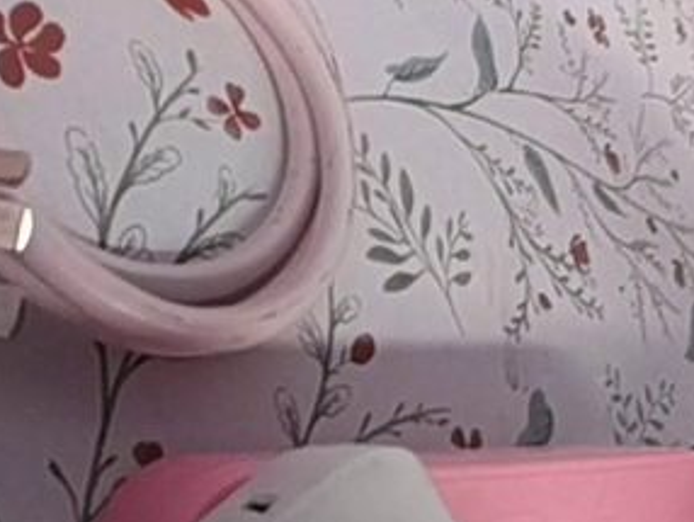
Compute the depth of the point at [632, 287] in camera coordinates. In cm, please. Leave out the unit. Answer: 27.0
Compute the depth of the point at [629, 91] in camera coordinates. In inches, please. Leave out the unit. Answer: 12.3
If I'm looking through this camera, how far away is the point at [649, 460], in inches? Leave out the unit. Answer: 6.1
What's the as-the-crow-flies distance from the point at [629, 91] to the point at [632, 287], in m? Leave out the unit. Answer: 0.089
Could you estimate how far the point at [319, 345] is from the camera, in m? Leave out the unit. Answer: 0.164
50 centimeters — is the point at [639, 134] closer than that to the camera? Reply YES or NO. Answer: YES.
